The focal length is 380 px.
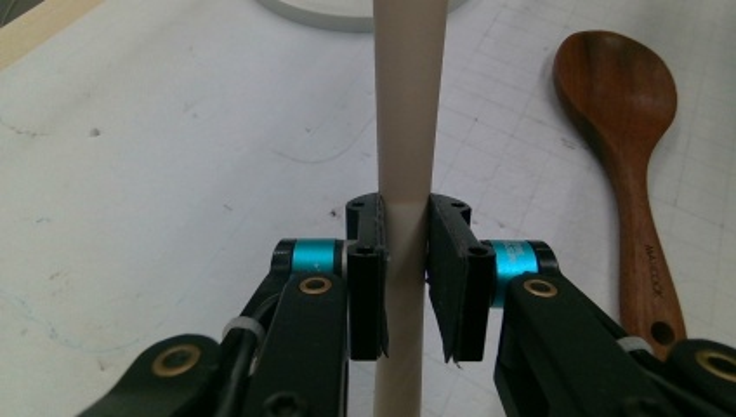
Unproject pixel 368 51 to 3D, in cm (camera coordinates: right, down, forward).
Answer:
(0.2, -10.8, 26.0)

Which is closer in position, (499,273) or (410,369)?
(499,273)

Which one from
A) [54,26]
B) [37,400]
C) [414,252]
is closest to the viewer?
[414,252]

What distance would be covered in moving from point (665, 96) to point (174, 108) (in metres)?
0.303

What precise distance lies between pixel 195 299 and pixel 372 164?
11.5cm

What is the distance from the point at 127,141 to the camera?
0.725 feet

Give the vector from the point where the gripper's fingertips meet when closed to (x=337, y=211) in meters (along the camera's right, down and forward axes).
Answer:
(-0.026, -0.004, 0.089)

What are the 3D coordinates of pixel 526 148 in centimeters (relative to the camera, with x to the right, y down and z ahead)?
(9.5, -3.5, 22.3)

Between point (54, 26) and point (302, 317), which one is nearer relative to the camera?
point (302, 317)

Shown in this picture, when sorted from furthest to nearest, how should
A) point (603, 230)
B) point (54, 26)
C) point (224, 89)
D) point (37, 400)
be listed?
point (54, 26), point (224, 89), point (603, 230), point (37, 400)

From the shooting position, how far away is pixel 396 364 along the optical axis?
108mm

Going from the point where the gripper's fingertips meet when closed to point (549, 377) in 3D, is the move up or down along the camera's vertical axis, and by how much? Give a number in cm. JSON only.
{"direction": "down", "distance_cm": 1.8}

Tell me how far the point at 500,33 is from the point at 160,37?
243mm

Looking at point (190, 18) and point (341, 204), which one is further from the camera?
point (190, 18)

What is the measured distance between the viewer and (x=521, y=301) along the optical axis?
66 mm

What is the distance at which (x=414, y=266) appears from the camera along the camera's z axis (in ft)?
0.323

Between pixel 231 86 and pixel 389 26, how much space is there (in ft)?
0.638

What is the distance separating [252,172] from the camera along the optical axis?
21.2cm

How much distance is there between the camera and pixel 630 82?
239 millimetres

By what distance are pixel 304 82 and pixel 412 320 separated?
18.8cm

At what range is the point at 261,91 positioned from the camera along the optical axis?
241 millimetres

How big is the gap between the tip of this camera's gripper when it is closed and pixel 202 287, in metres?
0.118

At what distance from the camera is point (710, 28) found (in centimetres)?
27.9

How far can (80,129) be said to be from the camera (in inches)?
8.84

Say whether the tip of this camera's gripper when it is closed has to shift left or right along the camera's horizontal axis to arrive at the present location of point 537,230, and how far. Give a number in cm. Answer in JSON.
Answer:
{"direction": "right", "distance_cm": 7.9}

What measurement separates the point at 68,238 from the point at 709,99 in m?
0.392

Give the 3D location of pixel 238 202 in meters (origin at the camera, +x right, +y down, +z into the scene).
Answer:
(-0.069, -0.002, 0.203)
